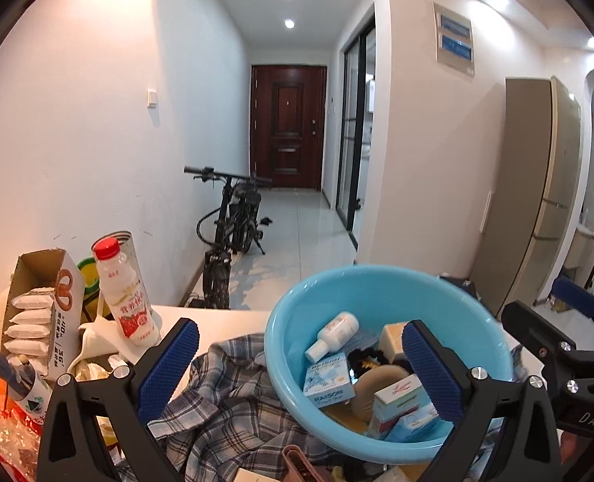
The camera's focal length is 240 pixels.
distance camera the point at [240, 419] 23.6 cm
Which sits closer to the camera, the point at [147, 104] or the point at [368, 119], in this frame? The point at [147, 104]
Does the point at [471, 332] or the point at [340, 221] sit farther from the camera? The point at [340, 221]
